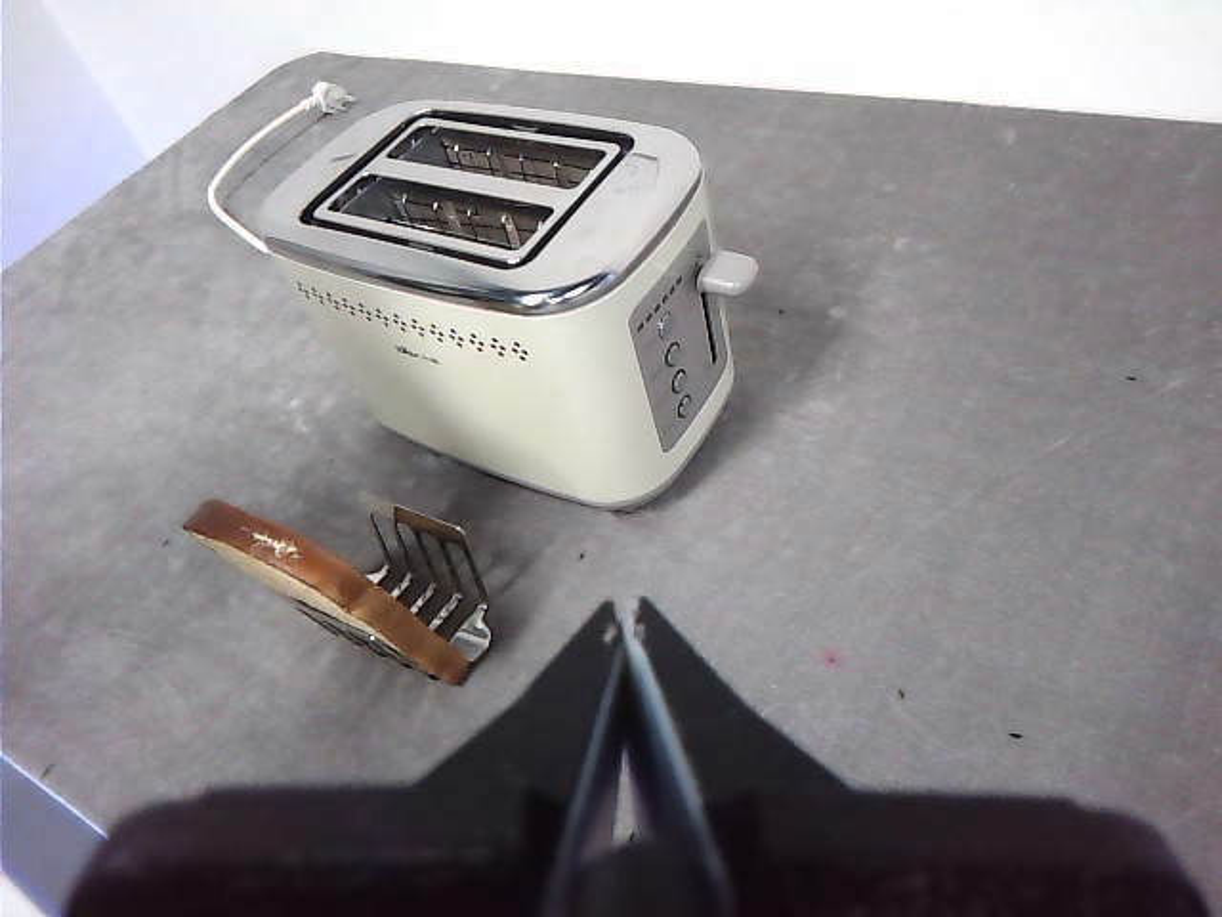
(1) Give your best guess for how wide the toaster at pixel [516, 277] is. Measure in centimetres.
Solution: 26.8 centimetres or so.
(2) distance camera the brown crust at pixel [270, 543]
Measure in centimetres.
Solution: Depth: 36.4 centimetres.
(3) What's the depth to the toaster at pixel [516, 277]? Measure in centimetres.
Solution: Maybe 40.2 centimetres.
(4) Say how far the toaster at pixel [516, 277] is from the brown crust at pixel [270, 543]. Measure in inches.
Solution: Close to 6.3 inches.
